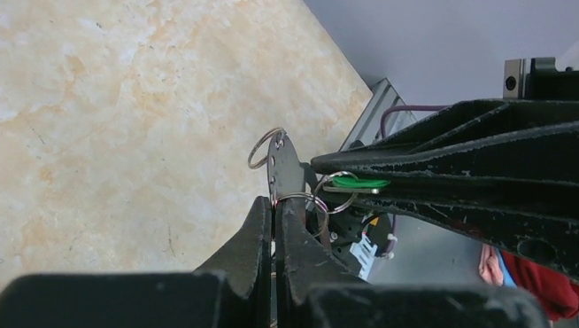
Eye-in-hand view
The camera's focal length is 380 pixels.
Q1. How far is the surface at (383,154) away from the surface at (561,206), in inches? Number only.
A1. 2.3

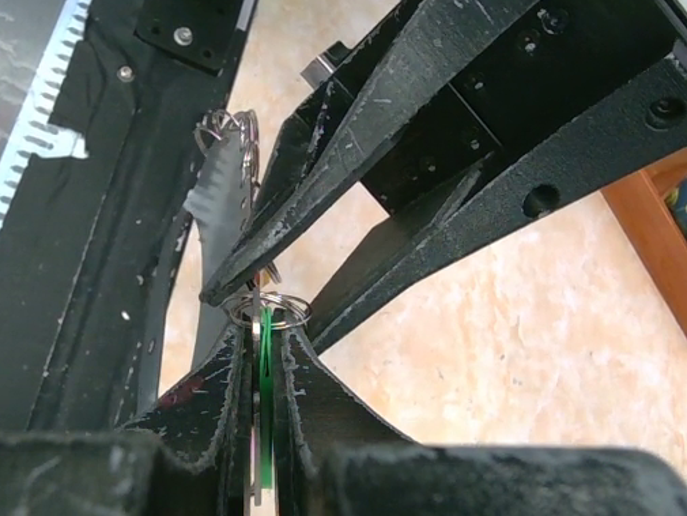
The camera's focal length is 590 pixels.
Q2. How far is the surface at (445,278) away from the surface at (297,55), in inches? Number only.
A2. 8.9

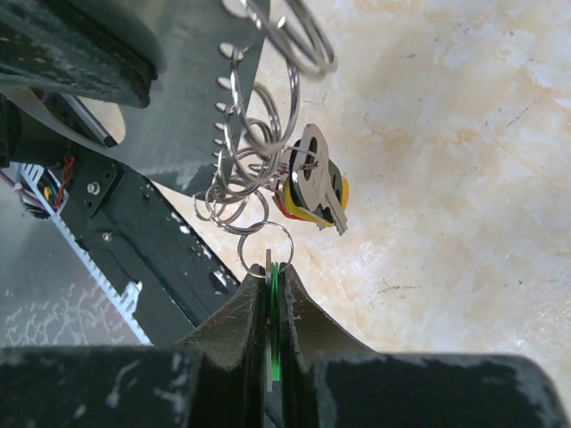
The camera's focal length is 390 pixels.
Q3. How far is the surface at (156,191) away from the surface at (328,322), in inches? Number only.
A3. 13.2

